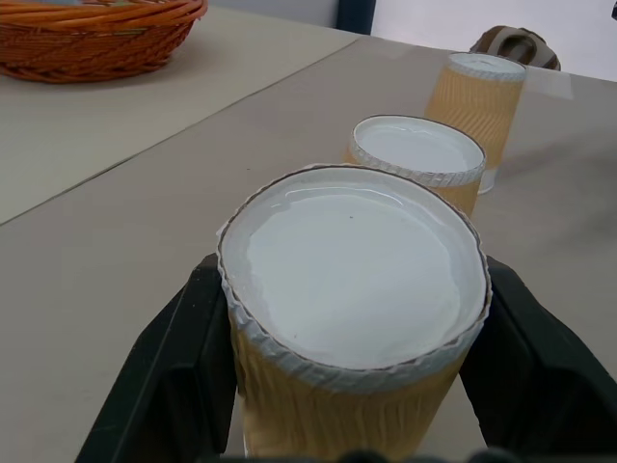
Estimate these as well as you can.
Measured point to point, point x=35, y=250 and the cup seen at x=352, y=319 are 195 mm apart.
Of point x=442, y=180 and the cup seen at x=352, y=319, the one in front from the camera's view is the cup seen at x=352, y=319.
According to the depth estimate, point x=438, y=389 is 67 mm from the camera.
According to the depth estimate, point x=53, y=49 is 329 mm from the camera.
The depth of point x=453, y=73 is 247 mm.
